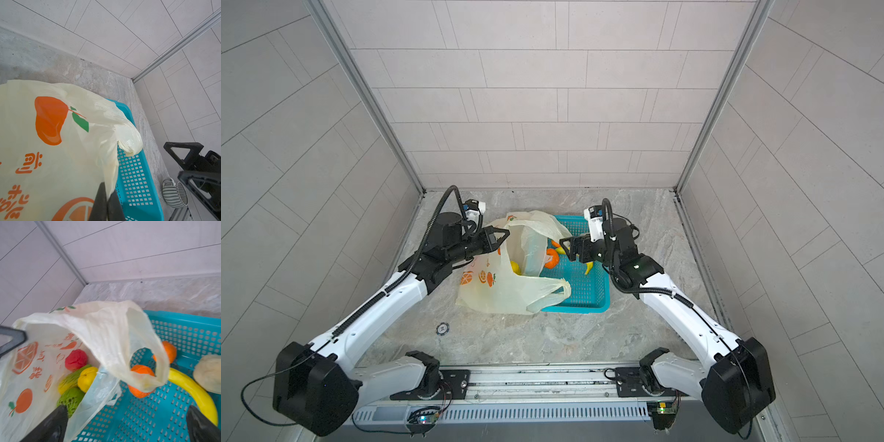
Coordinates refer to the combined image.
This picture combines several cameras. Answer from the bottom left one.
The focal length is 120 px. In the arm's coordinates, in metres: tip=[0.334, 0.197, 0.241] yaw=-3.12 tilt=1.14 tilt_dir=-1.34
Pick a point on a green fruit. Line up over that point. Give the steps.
Green fruit: at (70, 398)
Where the gripper would land: (170, 427)
Error right in the picture ~ -0.232 m
Error up in the picture ~ 0.062 m
Picture right, in the arm's axes = (cos(yaw), sin(yaw)) = (cos(-3.12), sin(-3.12)) = (-1.000, -0.022)
Picture up, in the arm's axes = (-sin(yaw), cos(yaw)) = (0.022, -1.000)
Move = error right * picture right + error up * picture up = -0.232 * (-1.000, -0.022) + 0.062 * (0.022, -1.000) = (0.233, -0.057) m
Target = tip + move = (0.334, 0.197) + (0.233, -0.057) = (0.567, 0.140) m
Length of the move = sqrt(0.233**2 + (-0.057)**2) = 0.240 m
Lined up before the move (within 0.02 m)? 0.240 >= 0.02, so no
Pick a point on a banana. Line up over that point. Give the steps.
Banana: at (196, 390)
Where the gripper would land: (170, 427)
Error right in the picture ~ 0.065 m
Error up in the picture ~ 0.051 m
Picture right, in the arm's axes = (cos(yaw), sin(yaw)) = (cos(-3.12), sin(-3.12)) = (-1.000, -0.022)
Picture up, in the arm's axes = (-sin(yaw), cos(yaw)) = (0.022, -1.000)
Move = error right * picture right + error up * picture up = 0.065 * (-1.000, -0.022) + 0.051 * (0.022, -1.000) = (-0.064, -0.052) m
Target = tip + move = (0.334, 0.197) + (-0.064, -0.052) = (0.270, 0.145) m
Length of the move = sqrt((-0.064)**2 + (-0.052)**2) = 0.082 m
Lined up before the move (within 0.02 m)? 0.082 >= 0.02, so no
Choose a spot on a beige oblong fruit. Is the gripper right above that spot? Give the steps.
Beige oblong fruit: at (219, 374)
Where the gripper would land: (170, 427)
Error right in the picture ~ 0.105 m
Error up in the picture ~ 0.064 m
Picture right, in the arm's axes = (cos(yaw), sin(yaw)) = (cos(-3.12), sin(-3.12)) = (-1.000, -0.022)
Picture up, in the arm's axes = (-sin(yaw), cos(yaw)) = (0.022, -1.000)
Move = error right * picture right + error up * picture up = 0.105 * (-1.000, -0.022) + 0.064 * (0.022, -1.000) = (-0.104, -0.066) m
Target = tip + move = (0.334, 0.197) + (-0.104, -0.066) = (0.230, 0.131) m
Length of the move = sqrt((-0.104)**2 + (-0.066)**2) = 0.123 m
Lined up (within 0.02 m)? 0.123 >= 0.02, so no
